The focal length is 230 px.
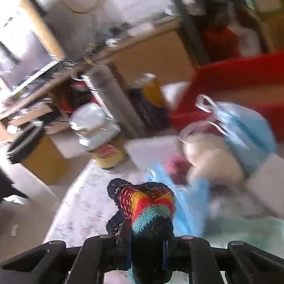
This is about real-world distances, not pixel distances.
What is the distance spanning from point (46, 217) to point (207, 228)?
3.085ft

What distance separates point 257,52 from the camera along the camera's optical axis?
0.755 meters

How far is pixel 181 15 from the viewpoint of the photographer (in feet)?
2.272

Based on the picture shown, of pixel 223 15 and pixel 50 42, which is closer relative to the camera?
pixel 223 15

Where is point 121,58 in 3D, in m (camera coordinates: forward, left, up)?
(0.926, 0.084, 0.348)

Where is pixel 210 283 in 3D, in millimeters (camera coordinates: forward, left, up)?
(56, -20, -40)

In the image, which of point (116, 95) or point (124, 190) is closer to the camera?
point (124, 190)

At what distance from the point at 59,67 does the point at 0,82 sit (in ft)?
2.672

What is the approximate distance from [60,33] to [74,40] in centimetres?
12.4

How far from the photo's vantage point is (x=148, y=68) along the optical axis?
906mm

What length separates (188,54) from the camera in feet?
2.634

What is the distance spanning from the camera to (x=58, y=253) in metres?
0.073

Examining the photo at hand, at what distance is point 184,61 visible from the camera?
82.0cm

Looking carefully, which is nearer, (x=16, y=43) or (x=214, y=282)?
(x=214, y=282)

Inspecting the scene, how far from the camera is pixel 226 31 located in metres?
0.713

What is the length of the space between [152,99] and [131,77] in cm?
56.5

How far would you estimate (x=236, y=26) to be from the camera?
715 mm
